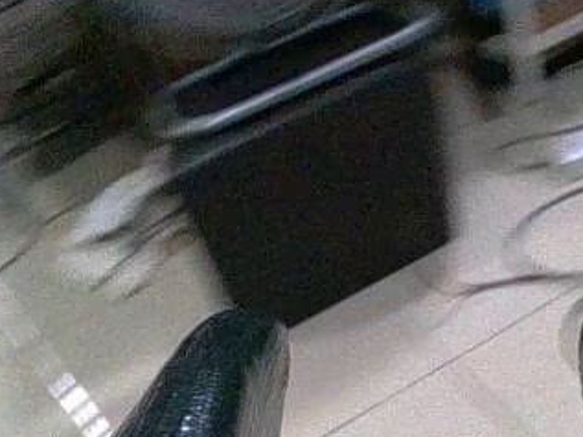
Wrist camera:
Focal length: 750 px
So is the spot at pixel (304, 68) further from the camera than 200 centimeters, would you say? True or false? Answer: False
Distance of the spot at pixel (359, 366) from the lens? Answer: About 99.1 centimeters from the camera.
distance from camera to the spot at pixel (466, 287)? Answer: Around 104.8 centimeters.
how far is it the spot at pixel (497, 268) to the spot at pixel (466, 287) Answer: About 5.6 centimeters.
How far off is the spot at pixel (335, 313) from whoever took this picture? Answer: It's about 109.5 centimeters away.
If I drew a straight line from the spot at pixel (359, 366) to the spot at pixel (370, 322), how long would it be? Answer: Roughly 8.4 centimeters in a straight line.
In this image, is the spot at pixel (497, 268) over 200 centimeters away from the camera? True or false? Answer: False
